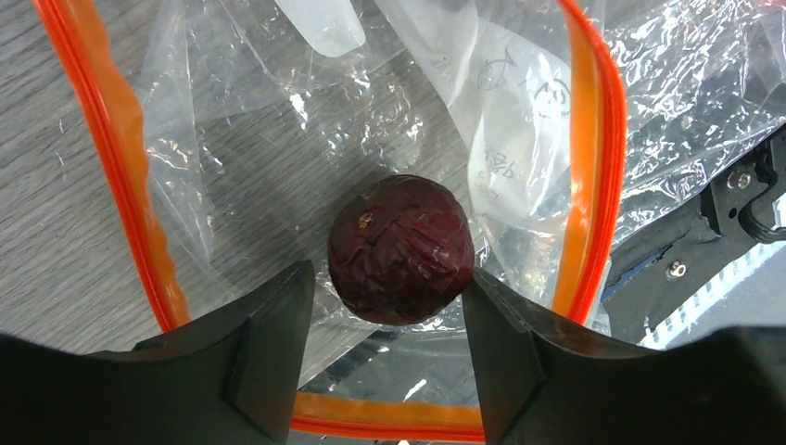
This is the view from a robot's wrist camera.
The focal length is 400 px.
The real width of the food is roughly 4.7 centimeters.
As far as I can tell, the food is 11.5 centimeters from the camera.
